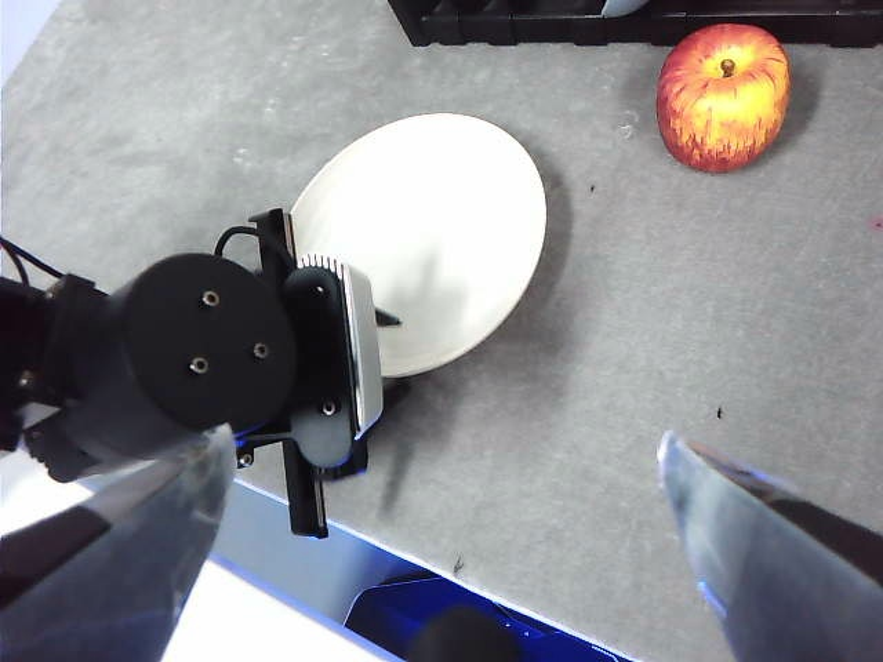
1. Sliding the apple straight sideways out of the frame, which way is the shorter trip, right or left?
Right
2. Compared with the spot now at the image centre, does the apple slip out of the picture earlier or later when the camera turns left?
Earlier
